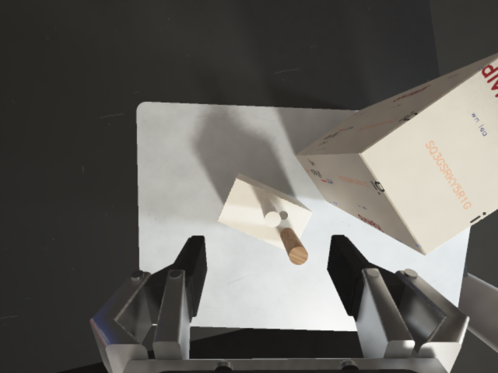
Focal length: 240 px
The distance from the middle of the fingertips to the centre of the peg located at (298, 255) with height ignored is 42 mm.
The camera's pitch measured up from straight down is 7 degrees.
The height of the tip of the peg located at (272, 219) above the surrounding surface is 61 mm.
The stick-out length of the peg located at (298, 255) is 52 mm.
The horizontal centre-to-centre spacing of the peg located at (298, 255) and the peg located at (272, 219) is 39 mm.
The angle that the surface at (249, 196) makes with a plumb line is 90 degrees.
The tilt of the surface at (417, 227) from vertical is 90 degrees.
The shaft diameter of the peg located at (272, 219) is 12 mm.
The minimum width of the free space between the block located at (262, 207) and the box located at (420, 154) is 30 mm.
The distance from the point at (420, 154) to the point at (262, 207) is 121 mm.
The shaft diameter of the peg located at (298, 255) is 16 mm.
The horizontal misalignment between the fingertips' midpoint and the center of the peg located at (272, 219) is 10 mm.
